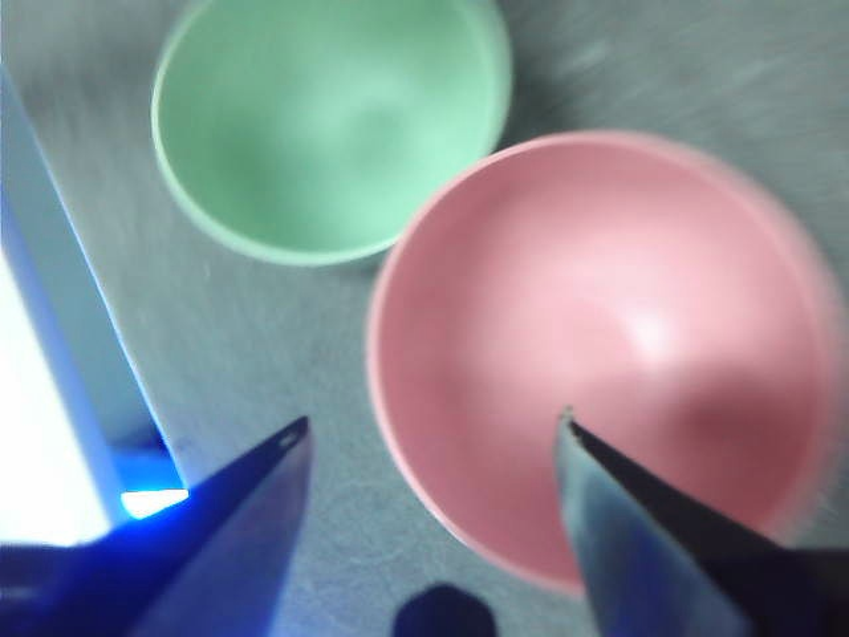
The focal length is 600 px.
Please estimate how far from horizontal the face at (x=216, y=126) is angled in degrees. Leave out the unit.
57
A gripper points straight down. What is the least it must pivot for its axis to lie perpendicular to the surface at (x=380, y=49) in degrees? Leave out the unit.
50
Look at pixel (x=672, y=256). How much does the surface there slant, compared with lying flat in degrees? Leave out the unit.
63
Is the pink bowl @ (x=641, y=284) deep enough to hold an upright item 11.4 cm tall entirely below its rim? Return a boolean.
false
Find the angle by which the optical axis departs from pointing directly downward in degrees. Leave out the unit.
14
